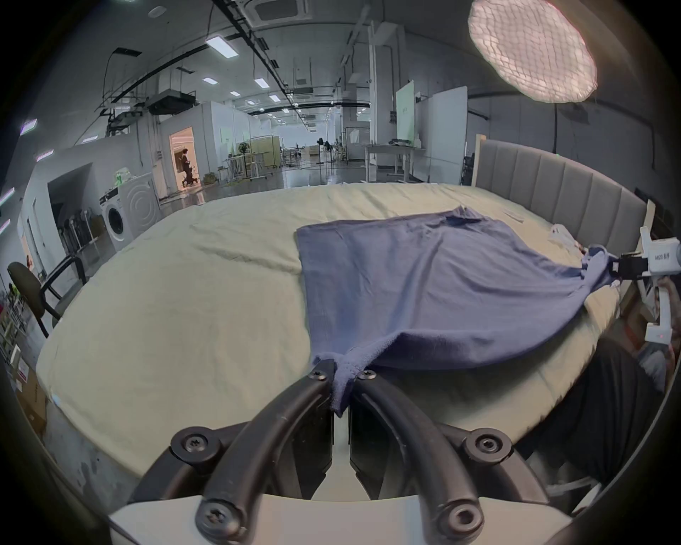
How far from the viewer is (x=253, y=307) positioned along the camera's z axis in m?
0.26

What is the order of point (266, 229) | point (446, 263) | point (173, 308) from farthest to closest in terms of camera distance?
point (266, 229)
point (446, 263)
point (173, 308)

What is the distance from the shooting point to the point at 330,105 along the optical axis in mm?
5426

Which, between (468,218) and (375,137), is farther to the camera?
(375,137)

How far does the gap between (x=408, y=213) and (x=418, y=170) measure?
398.5 centimetres

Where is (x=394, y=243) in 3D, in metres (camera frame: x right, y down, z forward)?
(0.109, -0.060, 0.397)

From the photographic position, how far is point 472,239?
1.372 feet

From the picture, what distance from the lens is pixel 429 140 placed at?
302.4 cm

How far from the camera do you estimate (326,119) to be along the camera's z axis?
574.5 cm

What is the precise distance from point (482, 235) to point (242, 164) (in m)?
6.47

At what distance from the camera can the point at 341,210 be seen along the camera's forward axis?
23.70 inches

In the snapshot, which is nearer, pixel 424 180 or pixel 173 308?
pixel 173 308

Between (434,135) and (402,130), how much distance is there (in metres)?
0.98

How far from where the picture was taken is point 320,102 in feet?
18.22

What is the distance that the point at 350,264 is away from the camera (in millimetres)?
338

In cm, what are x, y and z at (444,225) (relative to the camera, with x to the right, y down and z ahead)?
(27.7, -12.8, 48.6)

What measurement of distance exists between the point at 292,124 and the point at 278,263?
771.4 cm

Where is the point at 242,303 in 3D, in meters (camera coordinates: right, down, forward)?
(-0.142, 0.044, 0.269)

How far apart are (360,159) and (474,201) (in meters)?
6.59

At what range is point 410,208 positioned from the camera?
2.031 feet

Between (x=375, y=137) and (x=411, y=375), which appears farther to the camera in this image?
(x=375, y=137)

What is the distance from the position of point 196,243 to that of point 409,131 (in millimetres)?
4278

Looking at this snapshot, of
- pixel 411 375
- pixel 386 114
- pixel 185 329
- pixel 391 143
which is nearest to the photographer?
pixel 411 375
